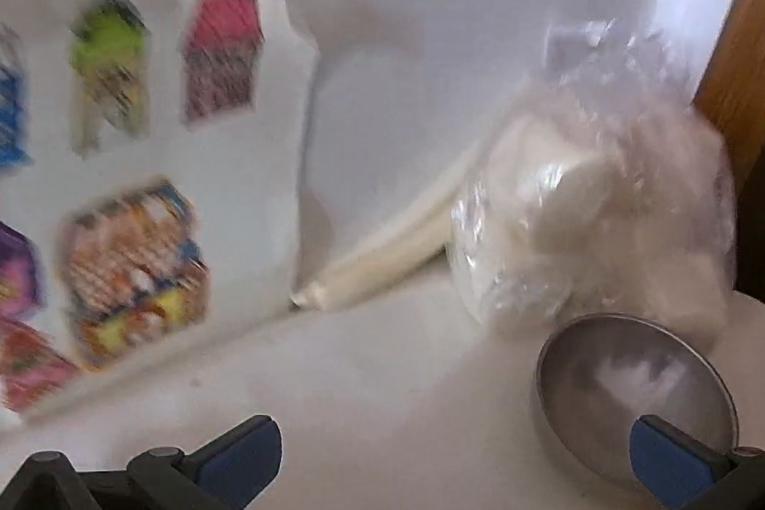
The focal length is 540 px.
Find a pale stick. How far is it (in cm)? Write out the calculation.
Location: (378, 255)
Opposite edges: (387, 222), (422, 265)
Span in pixels = √((422 - 387)² + (265 - 222)²) = 55 px
Physical span ≈ 3.6 cm
Depth = focal length · physical span / span in pixels = 540 · 3.6 / 55 = 35.3 cm
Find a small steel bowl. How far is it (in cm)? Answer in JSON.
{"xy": [635, 396], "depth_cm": 31.0}
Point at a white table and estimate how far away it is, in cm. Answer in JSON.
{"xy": [378, 407], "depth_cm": 30.1}
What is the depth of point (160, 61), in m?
0.185
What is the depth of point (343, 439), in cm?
28.2
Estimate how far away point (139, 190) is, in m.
0.216
